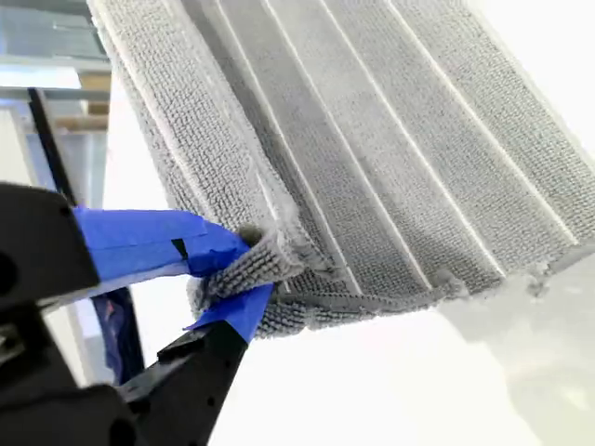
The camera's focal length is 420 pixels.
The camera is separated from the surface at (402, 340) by 22.8 centimetres.
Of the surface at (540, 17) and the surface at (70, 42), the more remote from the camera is the surface at (70, 42).
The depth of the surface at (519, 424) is 18.5 centimetres.
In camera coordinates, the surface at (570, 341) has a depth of 16.9 centimetres.
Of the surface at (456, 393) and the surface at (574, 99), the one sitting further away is the surface at (456, 393).
